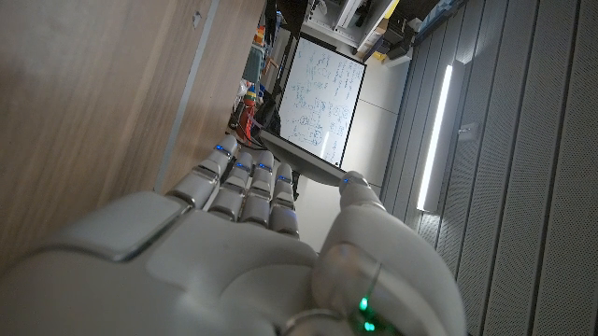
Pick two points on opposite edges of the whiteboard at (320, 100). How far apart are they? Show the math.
True span ≈ 68.9 cm
Endpoints: (283, 90), (354, 109)
Span in pixels = sqrt((354 - 283)^2 + (109 - 90)^2) = 73 px
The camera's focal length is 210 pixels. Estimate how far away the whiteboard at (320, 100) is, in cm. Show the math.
Distance from the camera = focal length * true span / span in pixels = 210 * 68.9 / 73 = 198.2 cm
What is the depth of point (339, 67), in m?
1.886
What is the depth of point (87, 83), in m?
0.128
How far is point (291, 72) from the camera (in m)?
1.835
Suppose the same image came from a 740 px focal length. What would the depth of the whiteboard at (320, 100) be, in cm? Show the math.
Distance from the camera = focal length * true span / span in pixels = 740 * 68.9 / 73 = 698.4 cm
